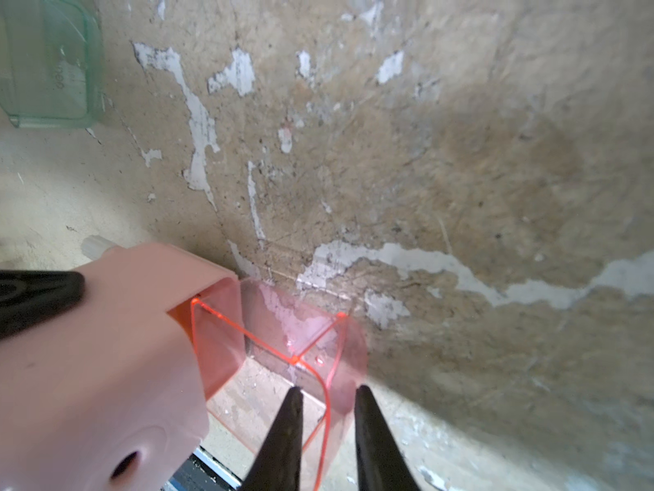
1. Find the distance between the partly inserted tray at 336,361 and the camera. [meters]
0.113
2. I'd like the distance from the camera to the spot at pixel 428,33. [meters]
0.069
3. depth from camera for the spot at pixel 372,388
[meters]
0.108
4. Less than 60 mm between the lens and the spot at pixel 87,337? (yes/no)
no
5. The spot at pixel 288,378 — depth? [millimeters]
130
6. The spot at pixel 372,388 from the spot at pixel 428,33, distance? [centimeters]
10.9
